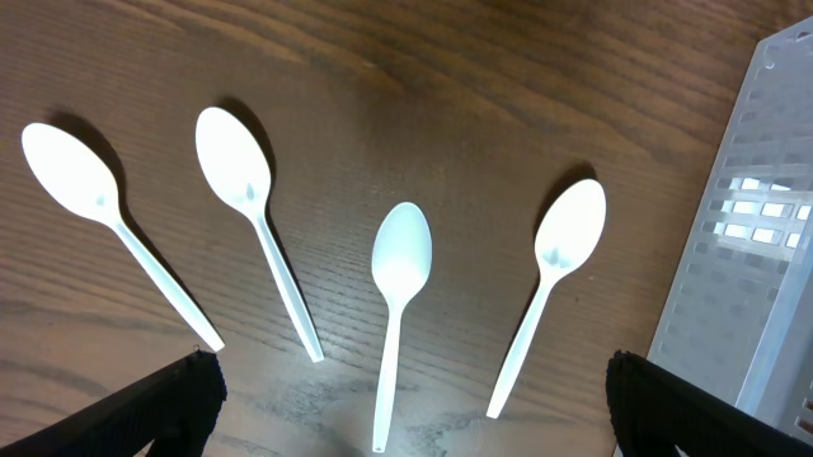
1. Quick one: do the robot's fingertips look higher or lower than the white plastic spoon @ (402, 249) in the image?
lower
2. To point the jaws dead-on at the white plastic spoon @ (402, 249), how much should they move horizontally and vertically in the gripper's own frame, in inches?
0.2 inches left, then 2.1 inches down
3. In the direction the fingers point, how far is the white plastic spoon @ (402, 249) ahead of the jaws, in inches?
6.1 inches
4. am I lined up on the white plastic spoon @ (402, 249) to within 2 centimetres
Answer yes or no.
no
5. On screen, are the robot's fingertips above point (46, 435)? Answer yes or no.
yes
